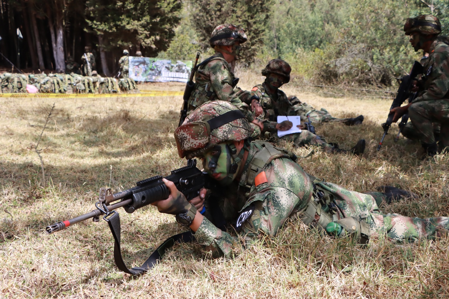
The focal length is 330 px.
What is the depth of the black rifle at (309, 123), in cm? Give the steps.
Edge pixels: (307, 115), (315, 134)
Actual span ~ 38.9 cm
Span in the image = sqrt((315 - 307)**2 + (134 - 115)**2) = 21 px
Depth = focal length * actual span / span in the image = 330 * 38.9 / 21 = 611.3 cm
